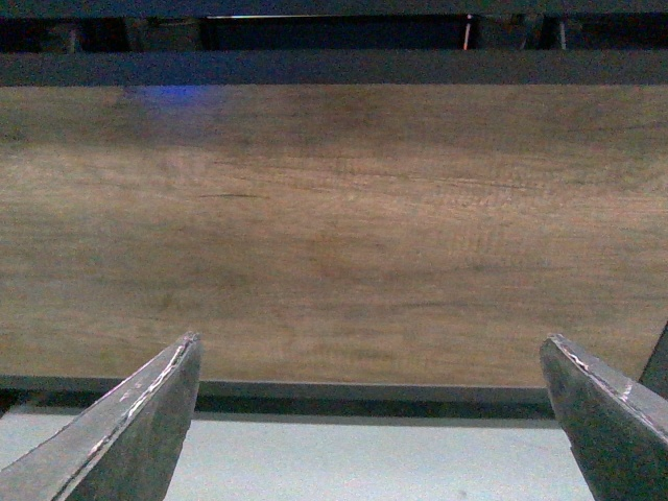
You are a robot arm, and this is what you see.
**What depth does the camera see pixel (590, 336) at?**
around 51.3 cm

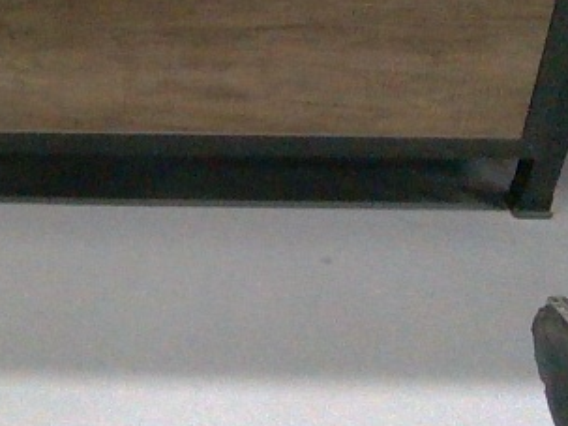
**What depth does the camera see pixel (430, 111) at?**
around 95.7 cm

